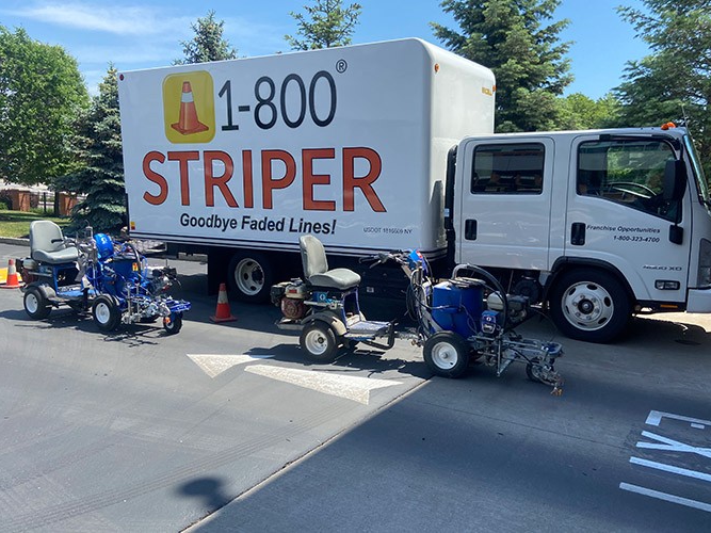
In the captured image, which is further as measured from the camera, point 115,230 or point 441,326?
point 115,230

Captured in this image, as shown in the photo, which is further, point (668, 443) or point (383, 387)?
point (383, 387)

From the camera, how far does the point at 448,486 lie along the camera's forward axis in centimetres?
389

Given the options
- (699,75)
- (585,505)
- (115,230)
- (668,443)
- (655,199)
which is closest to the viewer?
(585,505)

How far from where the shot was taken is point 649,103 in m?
10.8

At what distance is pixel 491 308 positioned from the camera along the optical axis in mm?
6209

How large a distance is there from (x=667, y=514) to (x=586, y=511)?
51 cm

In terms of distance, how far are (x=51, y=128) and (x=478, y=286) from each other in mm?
25517

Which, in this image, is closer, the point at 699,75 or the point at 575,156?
the point at 575,156

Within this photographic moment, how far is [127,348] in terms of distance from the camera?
7.24 meters

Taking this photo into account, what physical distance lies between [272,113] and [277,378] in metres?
4.52

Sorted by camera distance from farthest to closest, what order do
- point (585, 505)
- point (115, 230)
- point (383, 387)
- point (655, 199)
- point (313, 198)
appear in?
point (115, 230)
point (313, 198)
point (655, 199)
point (383, 387)
point (585, 505)

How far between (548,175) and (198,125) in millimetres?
5651

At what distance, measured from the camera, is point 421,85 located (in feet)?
24.9

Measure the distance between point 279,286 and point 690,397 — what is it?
15.7ft

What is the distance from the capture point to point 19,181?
2665 centimetres

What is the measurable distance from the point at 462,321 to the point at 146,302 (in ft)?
14.0

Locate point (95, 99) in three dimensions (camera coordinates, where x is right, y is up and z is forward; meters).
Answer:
(-8.28, 5.31, 18.27)

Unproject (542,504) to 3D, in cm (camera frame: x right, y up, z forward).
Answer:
(119, -152, 369)

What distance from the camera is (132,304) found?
7859 millimetres

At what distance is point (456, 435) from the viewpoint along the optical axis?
185 inches

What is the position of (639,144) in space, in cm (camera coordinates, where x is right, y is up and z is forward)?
(344, 148, 700)

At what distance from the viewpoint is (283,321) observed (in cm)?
748
